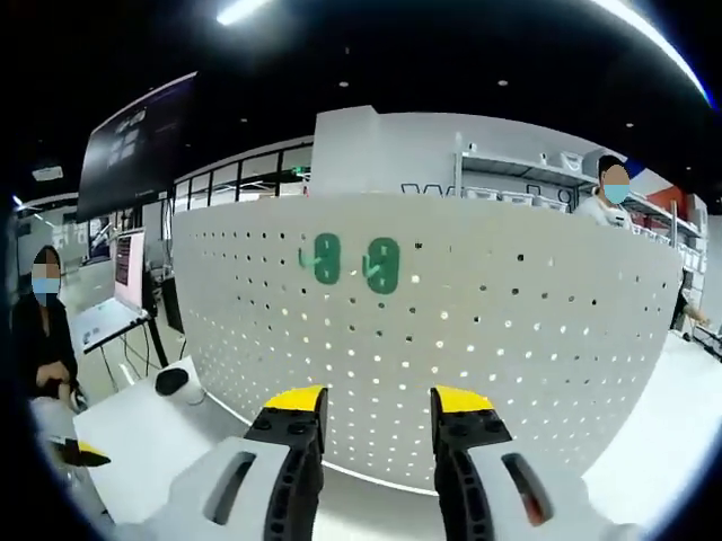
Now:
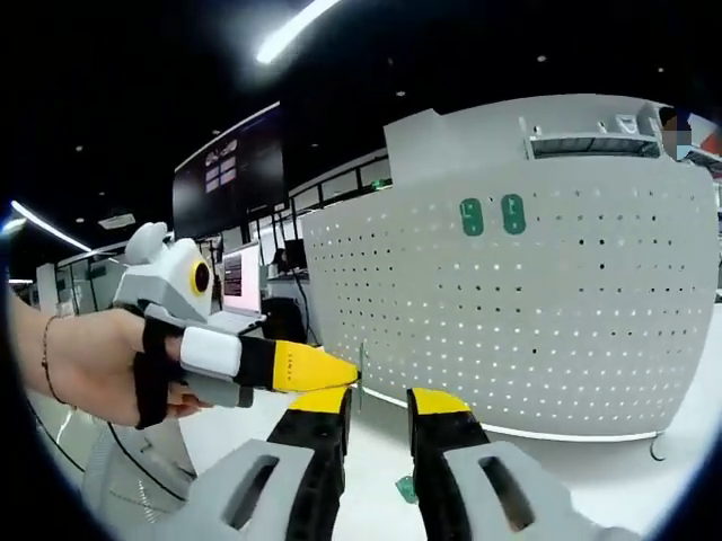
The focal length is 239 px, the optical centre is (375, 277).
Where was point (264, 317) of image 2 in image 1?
[145, 312]
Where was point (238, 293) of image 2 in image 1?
[125, 282]
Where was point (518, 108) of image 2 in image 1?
[458, 123]
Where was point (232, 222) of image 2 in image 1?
[127, 202]
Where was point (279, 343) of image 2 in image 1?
moved
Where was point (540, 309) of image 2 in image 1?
[403, 385]
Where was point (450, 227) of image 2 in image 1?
[299, 265]
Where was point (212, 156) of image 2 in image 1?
[123, 123]
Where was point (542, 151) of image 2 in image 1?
[470, 168]
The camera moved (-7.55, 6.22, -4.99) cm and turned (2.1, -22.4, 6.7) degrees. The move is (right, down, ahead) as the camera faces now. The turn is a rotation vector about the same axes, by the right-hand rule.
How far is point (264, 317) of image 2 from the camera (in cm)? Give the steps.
In image 1: (145, 312)
Lens distortion: too large to triangulate
Depth: about 69.6 cm
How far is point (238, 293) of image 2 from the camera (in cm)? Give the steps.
In image 1: (125, 282)
Lens distortion: too large to triangulate
Depth: about 76.3 cm
